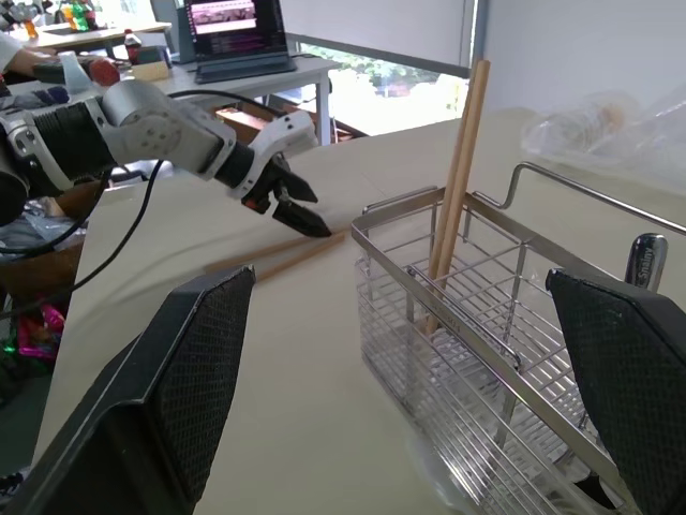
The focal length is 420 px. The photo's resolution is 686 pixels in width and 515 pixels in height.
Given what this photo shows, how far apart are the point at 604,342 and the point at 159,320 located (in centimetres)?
8.0

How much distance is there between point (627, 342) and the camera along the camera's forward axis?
7.2 cm

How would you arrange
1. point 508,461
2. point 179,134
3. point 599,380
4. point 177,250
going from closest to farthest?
point 599,380 < point 508,461 < point 179,134 < point 177,250

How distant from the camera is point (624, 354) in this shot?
0.073 m

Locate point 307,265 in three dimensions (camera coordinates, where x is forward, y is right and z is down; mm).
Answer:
(477, -34, 10)

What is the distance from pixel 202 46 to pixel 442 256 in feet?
4.069

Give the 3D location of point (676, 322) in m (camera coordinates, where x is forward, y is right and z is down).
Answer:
(0.068, 0.055, 0.011)

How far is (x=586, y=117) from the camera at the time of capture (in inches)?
24.76

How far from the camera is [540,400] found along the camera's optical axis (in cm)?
16.4

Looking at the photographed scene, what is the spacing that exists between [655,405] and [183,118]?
391 millimetres

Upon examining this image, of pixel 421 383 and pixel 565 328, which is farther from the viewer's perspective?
pixel 421 383

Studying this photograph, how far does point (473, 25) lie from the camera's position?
101.0 centimetres

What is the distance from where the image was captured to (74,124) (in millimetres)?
339

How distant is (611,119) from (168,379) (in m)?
0.729

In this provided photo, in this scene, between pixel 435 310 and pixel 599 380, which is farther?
pixel 435 310

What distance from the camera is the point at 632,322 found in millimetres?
71

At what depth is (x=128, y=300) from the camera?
45.2 cm
